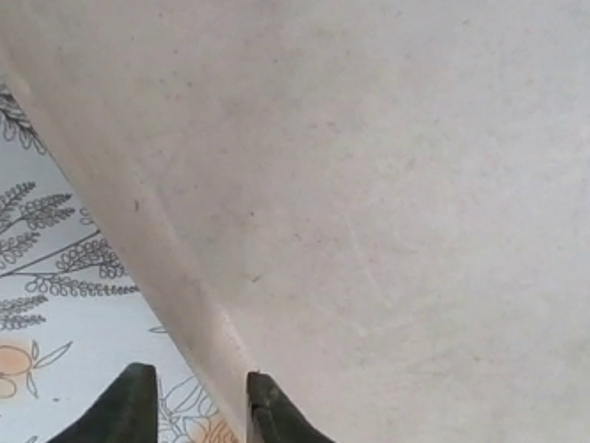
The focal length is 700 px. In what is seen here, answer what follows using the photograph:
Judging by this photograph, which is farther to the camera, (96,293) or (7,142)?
(96,293)

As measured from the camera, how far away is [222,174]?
0.140 m

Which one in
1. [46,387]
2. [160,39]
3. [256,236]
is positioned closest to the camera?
[160,39]

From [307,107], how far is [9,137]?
0.060 m

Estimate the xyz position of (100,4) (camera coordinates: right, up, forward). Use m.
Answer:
(-0.034, 0.038, 0.121)

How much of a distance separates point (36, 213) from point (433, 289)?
0.294 ft

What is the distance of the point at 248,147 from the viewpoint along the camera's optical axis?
13.8 cm

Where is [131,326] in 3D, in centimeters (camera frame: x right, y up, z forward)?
(-4.0, -2.6, 16.6)

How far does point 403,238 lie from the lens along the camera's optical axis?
15.2cm

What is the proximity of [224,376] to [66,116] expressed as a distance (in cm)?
7.7

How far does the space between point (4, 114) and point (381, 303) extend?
9.1 cm

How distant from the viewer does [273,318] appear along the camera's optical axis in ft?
0.531

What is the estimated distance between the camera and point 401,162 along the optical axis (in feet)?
0.466

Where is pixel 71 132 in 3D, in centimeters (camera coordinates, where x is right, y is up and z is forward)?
(-4.4, 1.8, 13.4)

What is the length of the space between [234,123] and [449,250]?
0.055 meters

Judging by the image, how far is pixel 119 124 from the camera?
133 mm

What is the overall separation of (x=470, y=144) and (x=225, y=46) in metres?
0.051

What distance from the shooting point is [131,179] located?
14.0 cm

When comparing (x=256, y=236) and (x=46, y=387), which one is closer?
(x=256, y=236)

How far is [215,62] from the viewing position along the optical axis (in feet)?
0.421

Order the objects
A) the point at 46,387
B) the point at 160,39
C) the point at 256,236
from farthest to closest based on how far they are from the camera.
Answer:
the point at 46,387
the point at 256,236
the point at 160,39

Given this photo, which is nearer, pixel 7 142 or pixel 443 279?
pixel 7 142

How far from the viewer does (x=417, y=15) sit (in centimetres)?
12.7
